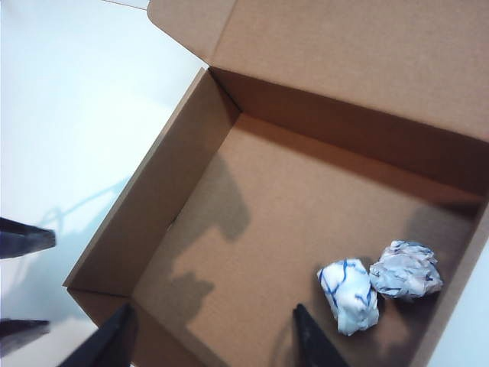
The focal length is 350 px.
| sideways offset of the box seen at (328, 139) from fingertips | right by 6.4 cm |
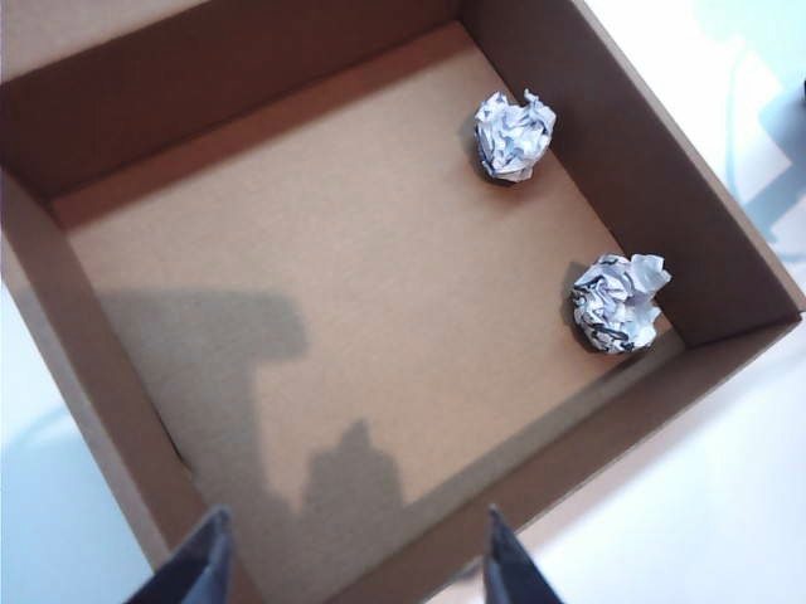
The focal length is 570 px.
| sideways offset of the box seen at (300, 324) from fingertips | left by 3.7 cm |
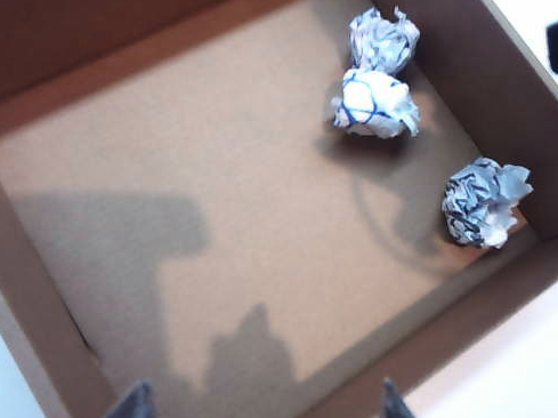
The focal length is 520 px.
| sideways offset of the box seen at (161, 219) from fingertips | left by 6.0 cm |
